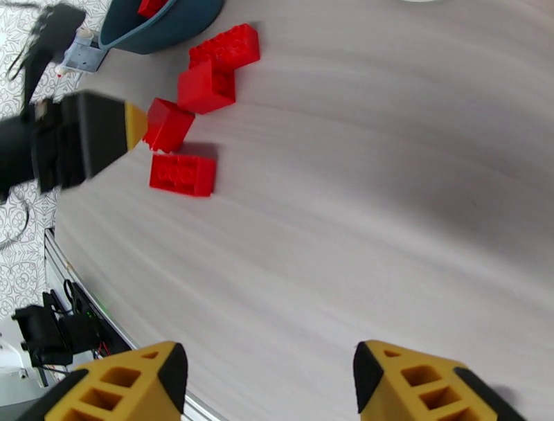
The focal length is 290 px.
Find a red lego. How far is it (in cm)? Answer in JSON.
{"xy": [181, 174], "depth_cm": 23.2}
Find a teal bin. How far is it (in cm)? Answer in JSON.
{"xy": [181, 19], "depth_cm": 20.9}
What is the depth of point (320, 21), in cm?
18.8
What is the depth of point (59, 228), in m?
0.446
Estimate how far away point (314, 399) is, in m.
0.200
